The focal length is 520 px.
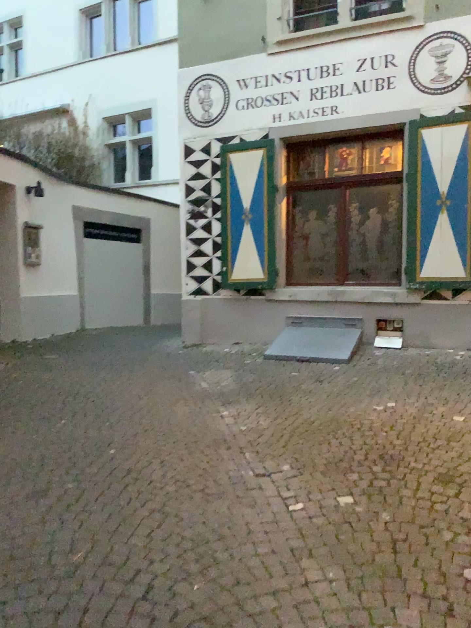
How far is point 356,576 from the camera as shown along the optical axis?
2.06m

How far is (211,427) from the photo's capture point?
3.87 m

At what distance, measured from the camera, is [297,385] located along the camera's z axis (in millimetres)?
4953

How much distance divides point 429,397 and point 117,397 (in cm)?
261

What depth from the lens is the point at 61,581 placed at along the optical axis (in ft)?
6.37

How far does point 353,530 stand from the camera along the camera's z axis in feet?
7.87

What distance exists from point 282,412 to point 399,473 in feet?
4.46

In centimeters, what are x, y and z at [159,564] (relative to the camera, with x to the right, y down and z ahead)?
(-30, 103, 209)

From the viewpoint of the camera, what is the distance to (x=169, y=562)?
2.11m

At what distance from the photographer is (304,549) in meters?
2.25

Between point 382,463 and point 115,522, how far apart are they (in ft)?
5.21

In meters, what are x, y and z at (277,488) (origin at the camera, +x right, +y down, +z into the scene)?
(0.23, 0.99, 2.84)

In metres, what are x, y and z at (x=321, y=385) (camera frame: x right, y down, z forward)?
(0.81, 0.73, 4.88)

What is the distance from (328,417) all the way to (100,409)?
179cm

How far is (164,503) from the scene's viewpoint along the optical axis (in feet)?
8.59

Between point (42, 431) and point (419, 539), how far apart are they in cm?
249

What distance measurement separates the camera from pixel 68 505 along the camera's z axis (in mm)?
2523
